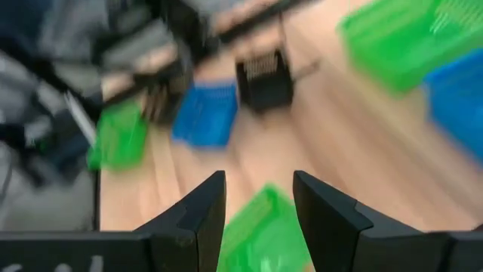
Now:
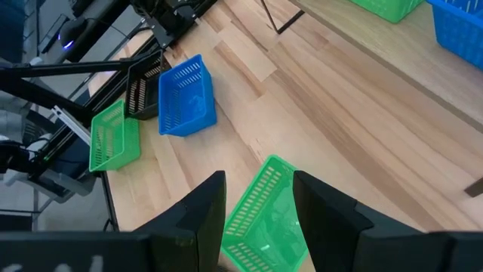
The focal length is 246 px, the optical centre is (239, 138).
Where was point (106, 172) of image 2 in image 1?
[101, 171]
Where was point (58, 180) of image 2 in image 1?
[44, 171]
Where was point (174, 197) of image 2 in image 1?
[165, 207]
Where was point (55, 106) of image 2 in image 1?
[69, 98]
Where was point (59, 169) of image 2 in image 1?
[51, 160]
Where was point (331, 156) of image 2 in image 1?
hidden
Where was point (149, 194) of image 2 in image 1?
[140, 200]
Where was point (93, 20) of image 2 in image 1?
[124, 29]
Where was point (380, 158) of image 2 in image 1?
hidden
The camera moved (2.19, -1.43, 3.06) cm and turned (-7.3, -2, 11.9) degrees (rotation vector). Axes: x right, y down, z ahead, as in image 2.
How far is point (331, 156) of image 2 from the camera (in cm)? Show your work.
Same point in image 1: hidden, so can't triangulate
Depth: about 36.9 cm
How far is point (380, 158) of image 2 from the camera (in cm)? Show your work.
Same point in image 1: hidden, so can't triangulate
Depth: about 33.7 cm
